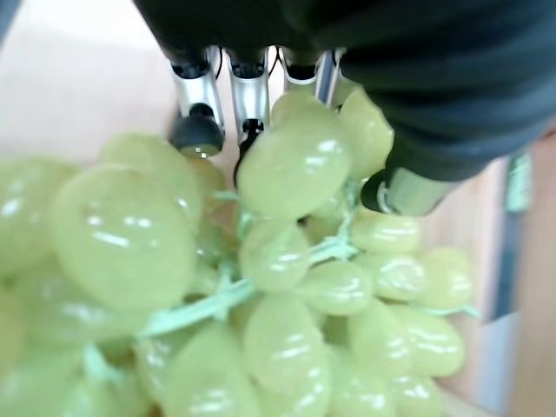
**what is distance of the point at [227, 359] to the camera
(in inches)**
3.6in

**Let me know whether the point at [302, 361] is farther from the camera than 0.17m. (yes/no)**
no

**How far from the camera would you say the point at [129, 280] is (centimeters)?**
8.1cm

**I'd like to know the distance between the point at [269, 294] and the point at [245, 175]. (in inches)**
1.9in

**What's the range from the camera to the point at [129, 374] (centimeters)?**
8.8cm

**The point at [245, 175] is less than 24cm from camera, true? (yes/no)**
yes

